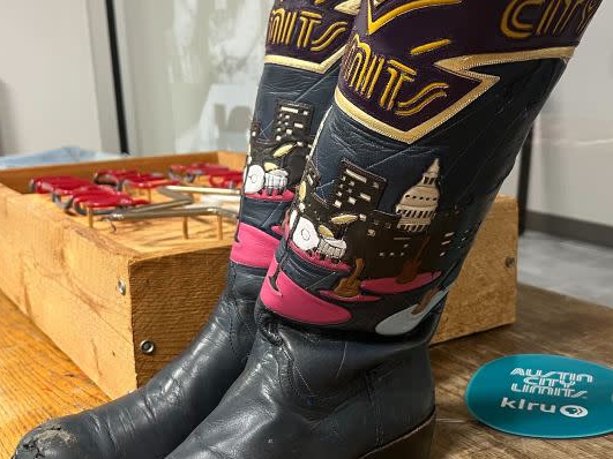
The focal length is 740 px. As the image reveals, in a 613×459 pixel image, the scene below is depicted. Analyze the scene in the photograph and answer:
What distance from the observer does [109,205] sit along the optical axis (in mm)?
801

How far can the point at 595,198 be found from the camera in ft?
3.60

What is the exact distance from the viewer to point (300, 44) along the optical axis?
530 millimetres

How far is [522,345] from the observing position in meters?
0.71

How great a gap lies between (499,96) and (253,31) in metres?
1.41

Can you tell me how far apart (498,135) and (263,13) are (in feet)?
4.42

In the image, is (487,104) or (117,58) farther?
(117,58)

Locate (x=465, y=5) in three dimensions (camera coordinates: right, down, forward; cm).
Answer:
(8, -11, 36)

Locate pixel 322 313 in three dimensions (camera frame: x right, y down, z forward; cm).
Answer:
(1, 5, 43)

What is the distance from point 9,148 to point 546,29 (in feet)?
7.97

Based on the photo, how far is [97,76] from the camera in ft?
8.69

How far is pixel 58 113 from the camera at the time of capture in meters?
2.61

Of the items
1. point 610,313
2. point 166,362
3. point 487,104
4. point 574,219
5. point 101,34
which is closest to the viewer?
point 487,104

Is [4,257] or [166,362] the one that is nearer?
[166,362]

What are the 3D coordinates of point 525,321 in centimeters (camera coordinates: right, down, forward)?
(23, 10, 78)

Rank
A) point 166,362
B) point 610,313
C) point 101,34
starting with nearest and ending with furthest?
1. point 166,362
2. point 610,313
3. point 101,34

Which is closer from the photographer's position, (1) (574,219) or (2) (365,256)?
(2) (365,256)

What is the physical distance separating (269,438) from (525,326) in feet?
1.38

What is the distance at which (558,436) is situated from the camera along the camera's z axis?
518 millimetres

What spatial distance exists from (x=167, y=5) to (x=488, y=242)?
5.71ft

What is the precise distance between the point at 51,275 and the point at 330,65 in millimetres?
375

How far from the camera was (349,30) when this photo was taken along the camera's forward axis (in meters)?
0.51

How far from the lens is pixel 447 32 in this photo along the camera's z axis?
1.21ft
